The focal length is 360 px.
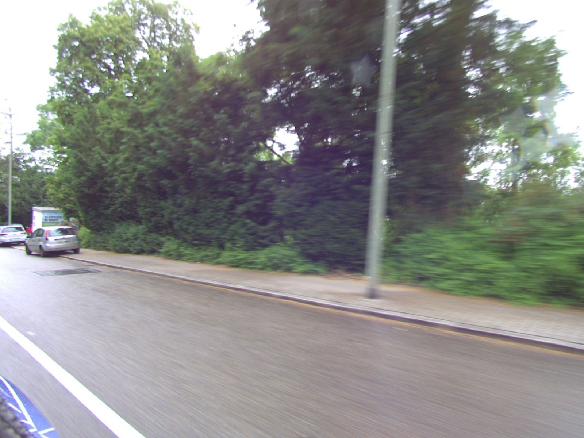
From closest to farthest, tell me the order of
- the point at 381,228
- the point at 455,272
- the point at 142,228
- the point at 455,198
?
the point at 381,228
the point at 455,272
the point at 455,198
the point at 142,228

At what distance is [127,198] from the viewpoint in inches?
757

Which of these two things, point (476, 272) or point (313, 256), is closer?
point (476, 272)

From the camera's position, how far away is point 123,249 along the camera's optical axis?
18.5 m

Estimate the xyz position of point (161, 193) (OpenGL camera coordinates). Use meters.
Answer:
(-5.46, 1.03, -15.53)

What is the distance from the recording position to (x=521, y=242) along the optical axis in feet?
23.6

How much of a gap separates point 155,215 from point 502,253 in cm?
1366

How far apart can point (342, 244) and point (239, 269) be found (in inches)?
154

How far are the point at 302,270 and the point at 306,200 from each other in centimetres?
188

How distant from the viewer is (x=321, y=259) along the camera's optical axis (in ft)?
32.8

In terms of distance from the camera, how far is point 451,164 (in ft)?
28.5

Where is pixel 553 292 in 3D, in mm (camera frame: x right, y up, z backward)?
(4677, -1276, -6333)

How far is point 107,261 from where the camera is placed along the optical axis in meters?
15.3

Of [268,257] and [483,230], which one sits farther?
[268,257]

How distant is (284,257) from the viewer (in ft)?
35.4

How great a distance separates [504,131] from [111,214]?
19.7 meters

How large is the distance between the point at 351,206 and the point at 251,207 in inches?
148

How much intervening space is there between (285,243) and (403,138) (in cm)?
559

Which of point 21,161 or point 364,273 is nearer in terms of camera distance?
point 364,273

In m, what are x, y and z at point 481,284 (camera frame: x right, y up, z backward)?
(3.76, -1.27, -7.11)

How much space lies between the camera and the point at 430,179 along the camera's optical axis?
8.48 metres

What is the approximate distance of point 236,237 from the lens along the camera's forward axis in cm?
1228

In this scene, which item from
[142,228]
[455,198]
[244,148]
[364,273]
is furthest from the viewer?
[142,228]
